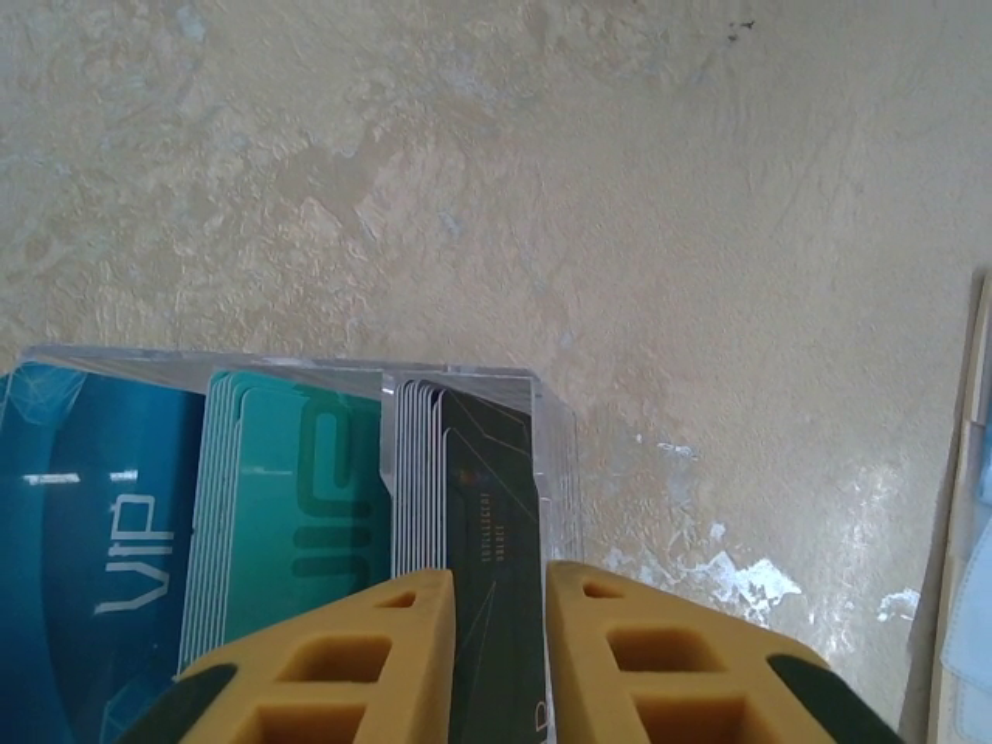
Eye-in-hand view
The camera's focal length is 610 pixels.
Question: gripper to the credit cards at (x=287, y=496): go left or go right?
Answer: left

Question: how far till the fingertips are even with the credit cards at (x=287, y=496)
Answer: 2.6 cm

